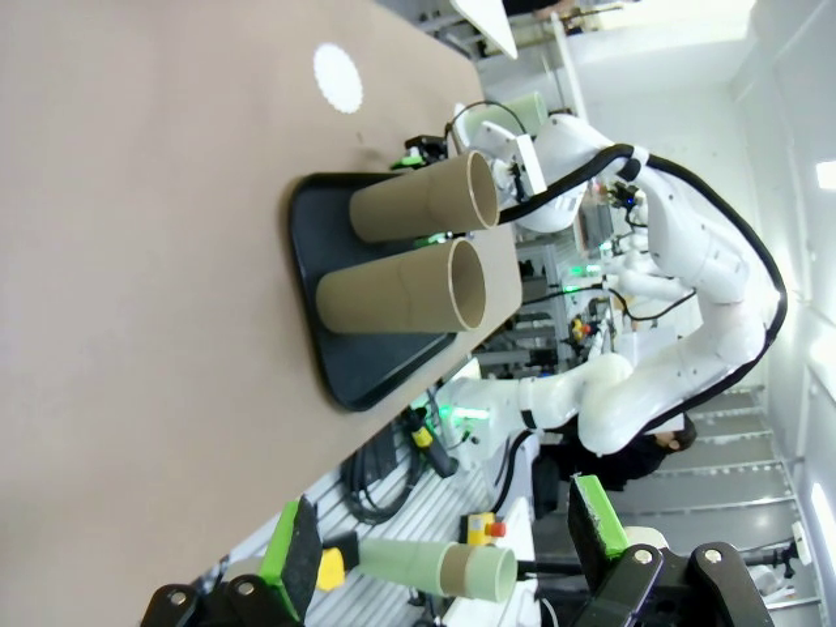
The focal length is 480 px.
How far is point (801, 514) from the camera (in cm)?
265.7
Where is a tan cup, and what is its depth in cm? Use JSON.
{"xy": [448, 196], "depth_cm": 47.8}
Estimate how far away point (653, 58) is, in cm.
320.7
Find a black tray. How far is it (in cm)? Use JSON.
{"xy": [361, 366], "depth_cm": 53.9}
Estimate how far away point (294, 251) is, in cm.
45.0
